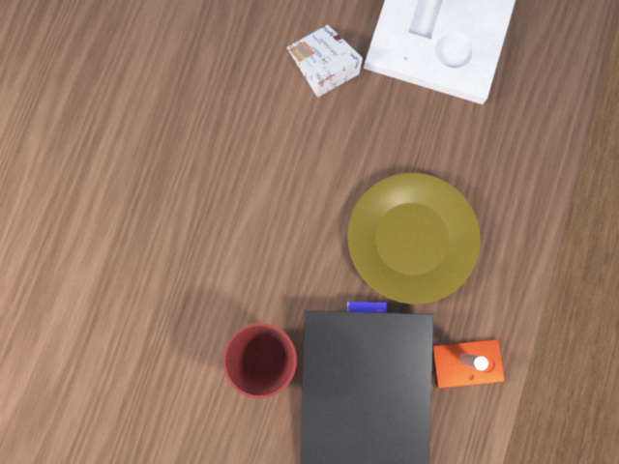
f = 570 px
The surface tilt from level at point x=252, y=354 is 0 degrees.
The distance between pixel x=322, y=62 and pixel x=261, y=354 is 368 millimetres.
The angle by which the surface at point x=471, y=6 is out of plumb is 90 degrees.
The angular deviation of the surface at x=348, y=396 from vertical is 81 degrees.
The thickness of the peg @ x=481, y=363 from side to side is 15 millimetres.
